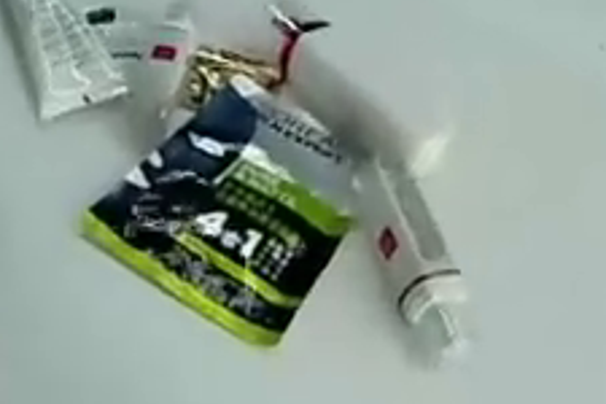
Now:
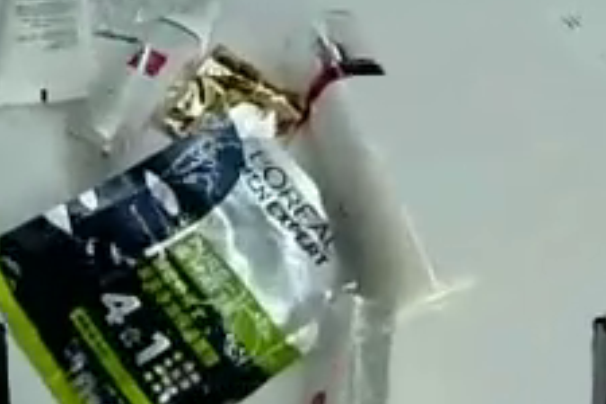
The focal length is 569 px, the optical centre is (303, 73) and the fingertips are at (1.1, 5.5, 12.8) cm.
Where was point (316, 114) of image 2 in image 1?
[293, 66]
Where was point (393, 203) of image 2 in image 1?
[374, 99]
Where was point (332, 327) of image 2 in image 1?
[368, 193]
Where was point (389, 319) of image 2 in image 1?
[407, 170]
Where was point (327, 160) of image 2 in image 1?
[311, 95]
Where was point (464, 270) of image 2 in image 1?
[446, 119]
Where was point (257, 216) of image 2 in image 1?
[280, 142]
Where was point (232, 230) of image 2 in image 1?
[268, 154]
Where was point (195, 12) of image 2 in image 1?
[180, 17]
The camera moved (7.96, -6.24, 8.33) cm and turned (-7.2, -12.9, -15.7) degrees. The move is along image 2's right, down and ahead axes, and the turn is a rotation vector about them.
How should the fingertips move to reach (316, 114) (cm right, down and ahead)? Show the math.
In image 1: (293, 66)
Lens distortion: small
With the camera's turn undone = (293, 66) rotated by (7.2, 12.9, 15.7) degrees = (434, 9)
Disparity in x = 434 - 316 = 118 px
Pixels from centre = 434 - 303 = 131 px
Depth = (focal length · move right - pixels from centre · move ahead) / disparity = (569 · 7.96 - 131 · 8.33) / 118 = (4529.24 - 1091.23) / 118 = 3438.01 / 118 = 29.1 cm
Right of the camera = (x - centre x) · depth / focal length = (316 - 303) · 29.1 / 569 = 0.7 cm
Down from the camera = (y - centre y) · depth / focal length = (114 - 73) · 29.1 / 569 = 2.1 cm
Offset = (right, down, depth) - fingertips = (0.7, 2.1, 29.1) - (1.1, 5.5, 12.8) = (-0.4, -3.4, 16.3) cm
Would the fingertips close on that exact spot? no
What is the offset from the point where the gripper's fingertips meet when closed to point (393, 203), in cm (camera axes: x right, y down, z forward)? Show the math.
In image 1: (374, 99)
Lens distortion: small
With the camera's turn undone = (374, 99) rotated by (7.2, 12.9, 15.7) degrees = (508, 65)
Disparity in y = 65 - 203 = -138 px
Pixels from centre = 65 - 73 = -8 px
Depth = (focal length · move down - pixels from centre · move ahead) / disparity = (569 · (-6.24) - (-8) · 8.33) / (-138) = (-3550.56 - (-66.64)) / (-138) = -3483.92 / (-138) = 25.2 cm
Right of the camera ≈ 4.1 cm
Down from the camera ≈ 5.9 cm
Offset = (right, down, depth) - fingertips = (4.1, 5.9, 25.2) - (1.1, 5.5, 12.8) = (3.0, 0.4, 12.4) cm
Would the fingertips close on that exact spot? no
